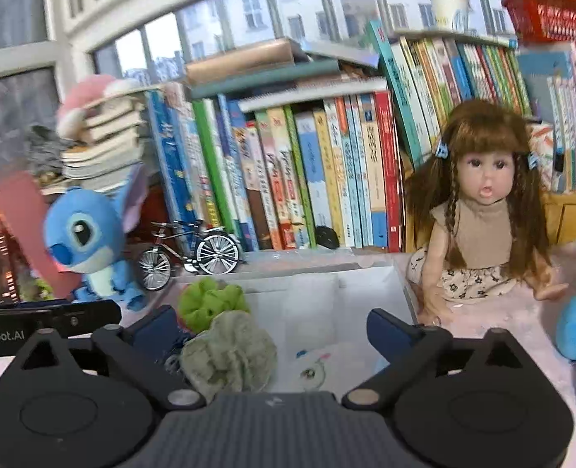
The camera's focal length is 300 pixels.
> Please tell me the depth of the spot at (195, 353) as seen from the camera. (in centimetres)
24.8 centimetres
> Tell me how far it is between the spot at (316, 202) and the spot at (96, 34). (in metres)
0.705 metres
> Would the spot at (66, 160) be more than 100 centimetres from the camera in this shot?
no
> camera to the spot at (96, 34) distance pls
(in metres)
0.549 metres
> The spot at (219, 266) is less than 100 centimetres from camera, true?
yes
